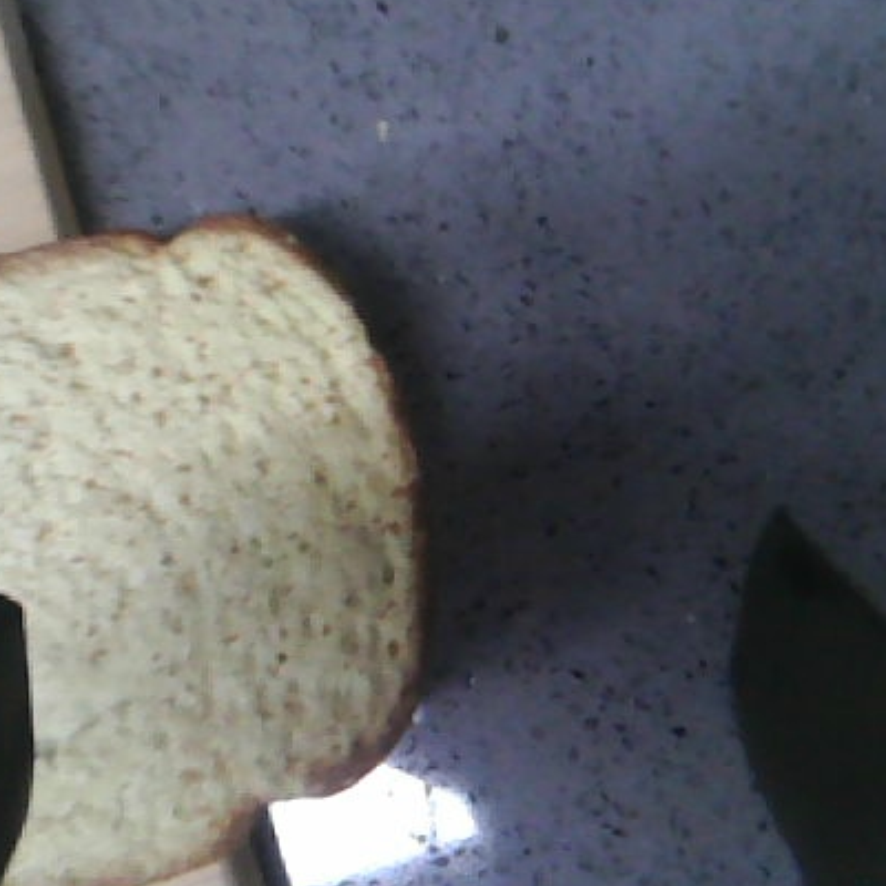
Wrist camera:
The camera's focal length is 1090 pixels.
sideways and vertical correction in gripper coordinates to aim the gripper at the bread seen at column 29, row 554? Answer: 61mm left, 32mm down
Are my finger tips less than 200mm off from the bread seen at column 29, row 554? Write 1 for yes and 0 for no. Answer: 1
